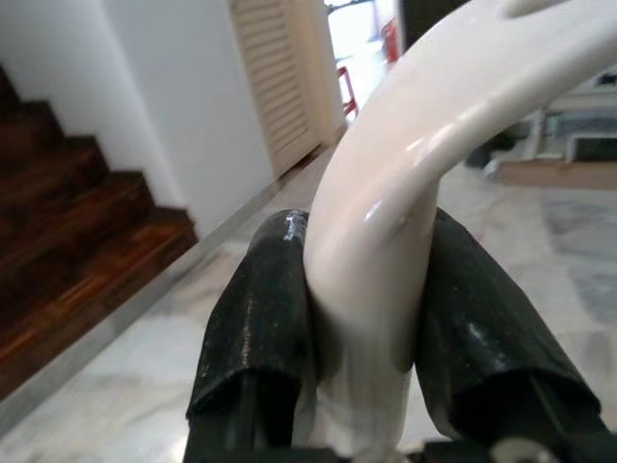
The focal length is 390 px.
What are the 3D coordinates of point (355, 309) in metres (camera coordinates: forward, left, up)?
(0.062, -0.007, -0.013)

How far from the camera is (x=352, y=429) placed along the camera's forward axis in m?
0.08

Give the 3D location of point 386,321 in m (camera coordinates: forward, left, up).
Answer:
(0.063, -0.013, -0.016)

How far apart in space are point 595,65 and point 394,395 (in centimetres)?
7.4

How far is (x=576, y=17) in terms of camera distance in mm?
67

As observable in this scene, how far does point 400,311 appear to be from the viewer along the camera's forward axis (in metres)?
0.06

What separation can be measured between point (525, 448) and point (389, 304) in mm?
51

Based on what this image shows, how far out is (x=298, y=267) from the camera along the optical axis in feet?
0.22

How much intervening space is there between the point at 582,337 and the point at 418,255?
1090 millimetres

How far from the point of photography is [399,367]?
0.07m

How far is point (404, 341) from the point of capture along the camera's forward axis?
6.8 cm

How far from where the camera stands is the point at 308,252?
0.06 meters

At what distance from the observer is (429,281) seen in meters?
0.06

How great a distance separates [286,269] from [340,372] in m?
0.02

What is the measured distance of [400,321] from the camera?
0.06 m

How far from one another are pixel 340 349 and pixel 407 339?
0.01m

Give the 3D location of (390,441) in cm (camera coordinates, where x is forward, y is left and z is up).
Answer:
(9.1, -1.9, -5.0)

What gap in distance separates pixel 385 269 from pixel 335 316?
0.01 m
